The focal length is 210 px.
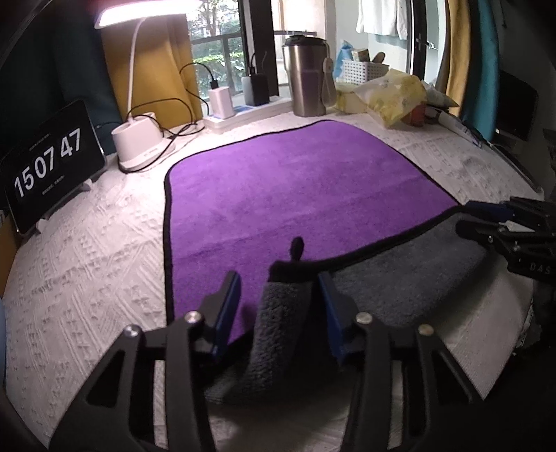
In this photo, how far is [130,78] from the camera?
23.8 centimetres

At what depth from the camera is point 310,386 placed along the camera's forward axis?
8.8 centimetres

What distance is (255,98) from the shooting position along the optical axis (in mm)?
368

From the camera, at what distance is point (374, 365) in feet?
0.17

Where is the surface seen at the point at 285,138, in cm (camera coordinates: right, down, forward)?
(1.3, -12.6, 29.5)

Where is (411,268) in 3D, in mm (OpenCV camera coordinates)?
(94, 30, 124)

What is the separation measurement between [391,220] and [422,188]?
0.08 meters

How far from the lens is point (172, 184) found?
237 millimetres

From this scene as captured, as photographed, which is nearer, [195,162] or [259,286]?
[259,286]

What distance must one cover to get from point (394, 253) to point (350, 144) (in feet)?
0.61

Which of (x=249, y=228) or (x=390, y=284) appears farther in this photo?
(x=249, y=228)

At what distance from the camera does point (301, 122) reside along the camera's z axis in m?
0.36

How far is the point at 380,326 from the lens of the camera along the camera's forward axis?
0.222 feet

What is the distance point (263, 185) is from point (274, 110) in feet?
0.86

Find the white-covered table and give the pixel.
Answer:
(87, 250)

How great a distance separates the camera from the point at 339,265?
135 millimetres

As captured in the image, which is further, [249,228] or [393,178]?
[393,178]

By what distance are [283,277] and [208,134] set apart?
0.36m
